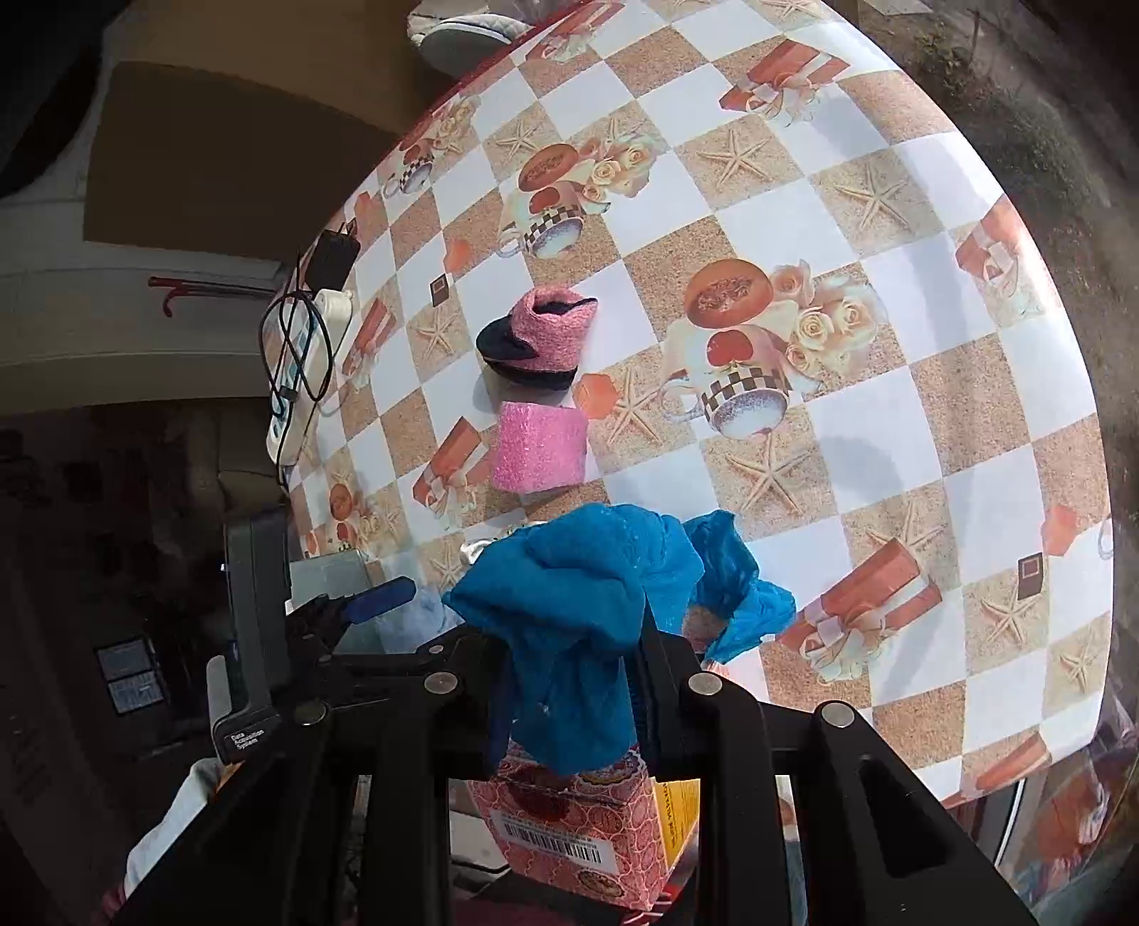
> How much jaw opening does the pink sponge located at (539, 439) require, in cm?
About 4.6 cm.
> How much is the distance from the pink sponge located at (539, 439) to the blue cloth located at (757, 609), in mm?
Roughly 144 mm.
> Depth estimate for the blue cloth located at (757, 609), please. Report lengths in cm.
Estimated at 20.6 cm.
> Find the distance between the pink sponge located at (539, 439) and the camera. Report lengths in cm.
Depth: 22.9 cm.
